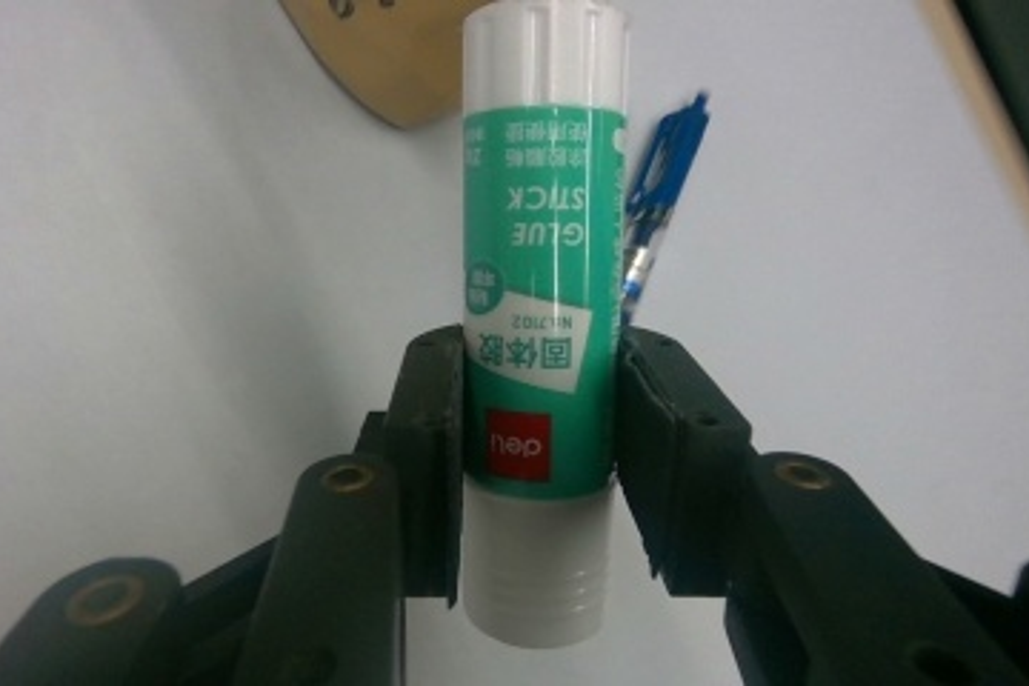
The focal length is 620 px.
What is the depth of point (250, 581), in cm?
6.2
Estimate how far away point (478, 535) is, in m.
0.087
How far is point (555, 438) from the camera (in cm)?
8.1
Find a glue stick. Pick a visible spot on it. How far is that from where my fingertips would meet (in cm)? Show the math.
Where the fingertips would meet: at (533, 378), depth ~ 11.2 cm
Glue stick: at (547, 47), depth ~ 7.2 cm
Forward = object depth - fingertip depth = 7.2 - 11.2 = -4.0 cm
Right of the fingertips ~ -0.2 cm
Down from the fingertips ~ -4.1 cm
Total distance = sqrt(forward**2 + right**2 + down**2) = sqrt((-4.0)**2 + (-0.2)**2 + (-4.1)**2) = 5.7 cm
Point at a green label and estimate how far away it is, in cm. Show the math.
Location: (541, 150)
Opposite edges: (543, 107), (543, 495)
Size in pixels = 495 - 107 = 388 px
Real size ~ 4.9 cm
Distance from the camera = focal length * real size / size in pixels = 620 * 4.9 / 388 = 7.8 cm
